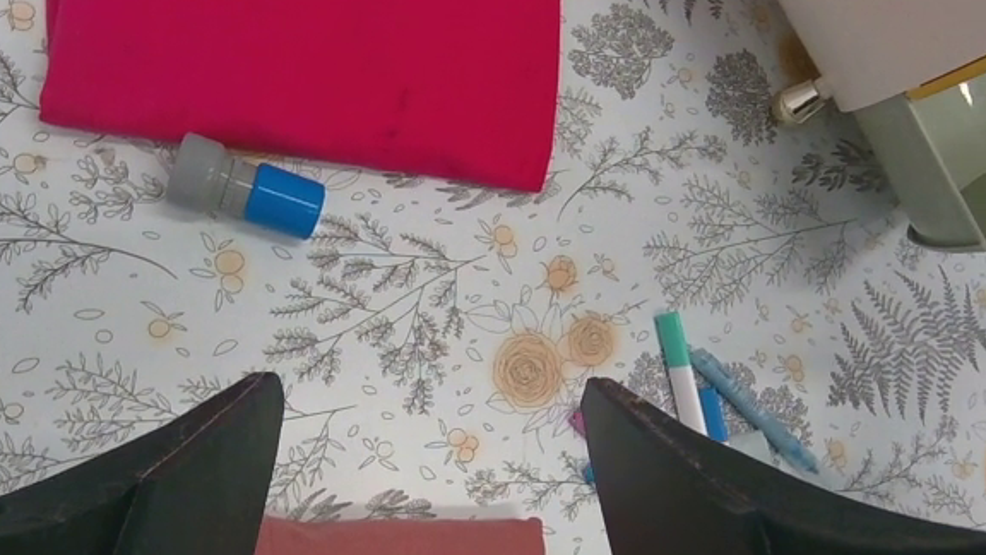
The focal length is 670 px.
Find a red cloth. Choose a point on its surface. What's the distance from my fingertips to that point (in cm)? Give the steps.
Where the fingertips would meet: at (430, 390), depth ≈ 14.9 cm
Red cloth: at (375, 29), depth ≈ 32.6 cm
Forward = object depth - fingertip depth = 32.6 - 14.9 = 17.7 cm
Right of the fingertips ≈ -2.8 cm
Down from the fingertips ≈ -15.4 cm
Distance = √(forward² + right² + down²) = √(17.7² + (-2.8)² + (-15.4)²) = 23.6 cm
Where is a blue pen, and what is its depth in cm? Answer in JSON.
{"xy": [707, 364], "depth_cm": 38.0}
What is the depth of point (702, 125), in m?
0.405
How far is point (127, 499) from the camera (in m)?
0.080
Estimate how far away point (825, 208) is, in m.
0.429
